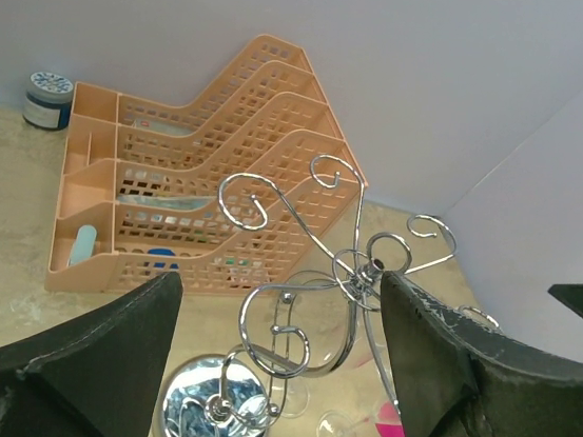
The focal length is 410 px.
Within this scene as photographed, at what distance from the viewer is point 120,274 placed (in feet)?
1.713

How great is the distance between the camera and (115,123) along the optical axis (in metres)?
0.623

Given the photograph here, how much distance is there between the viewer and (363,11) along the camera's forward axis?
66.8 centimetres

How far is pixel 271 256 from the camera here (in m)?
0.579

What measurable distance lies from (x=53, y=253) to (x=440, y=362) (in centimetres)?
54.2

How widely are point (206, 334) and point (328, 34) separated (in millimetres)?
521

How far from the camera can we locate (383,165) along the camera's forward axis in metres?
0.956

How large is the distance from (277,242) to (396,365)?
435 mm

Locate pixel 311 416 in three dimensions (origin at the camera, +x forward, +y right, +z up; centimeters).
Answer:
(57.5, 2.8, -27.7)

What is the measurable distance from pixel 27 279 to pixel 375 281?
43.8 centimetres

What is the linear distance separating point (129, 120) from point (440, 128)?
0.640 m

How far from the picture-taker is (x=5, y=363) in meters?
0.068

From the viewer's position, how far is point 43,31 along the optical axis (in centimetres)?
60.9

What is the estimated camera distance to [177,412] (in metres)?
0.474

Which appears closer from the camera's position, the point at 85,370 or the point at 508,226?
the point at 85,370

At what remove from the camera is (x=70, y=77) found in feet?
2.193

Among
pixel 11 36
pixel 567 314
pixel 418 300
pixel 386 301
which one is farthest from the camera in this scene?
pixel 567 314

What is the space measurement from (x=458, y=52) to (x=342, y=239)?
16.88 inches

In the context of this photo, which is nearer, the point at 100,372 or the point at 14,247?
the point at 100,372

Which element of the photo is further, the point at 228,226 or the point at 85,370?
the point at 228,226

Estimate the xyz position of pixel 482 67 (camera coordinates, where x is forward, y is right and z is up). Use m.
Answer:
(0.793, 0.380, 0.300)

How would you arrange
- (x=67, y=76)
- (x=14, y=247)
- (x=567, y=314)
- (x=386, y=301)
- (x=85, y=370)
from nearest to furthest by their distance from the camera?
1. (x=85, y=370)
2. (x=386, y=301)
3. (x=14, y=247)
4. (x=67, y=76)
5. (x=567, y=314)

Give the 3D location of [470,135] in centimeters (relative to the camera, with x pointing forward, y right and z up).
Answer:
(93.0, 41.5, 19.3)
